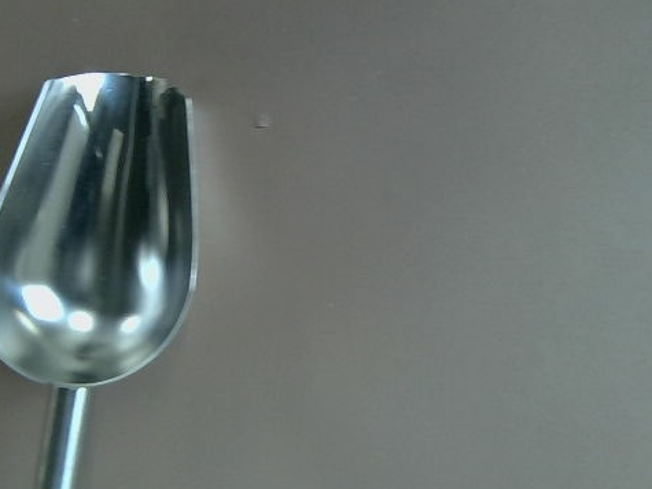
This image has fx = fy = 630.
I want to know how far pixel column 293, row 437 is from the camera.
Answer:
About 31.8 centimeters from the camera.
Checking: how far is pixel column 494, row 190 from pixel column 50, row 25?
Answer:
Around 23.3 centimeters.
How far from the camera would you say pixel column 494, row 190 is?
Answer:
Close to 31.2 centimeters.
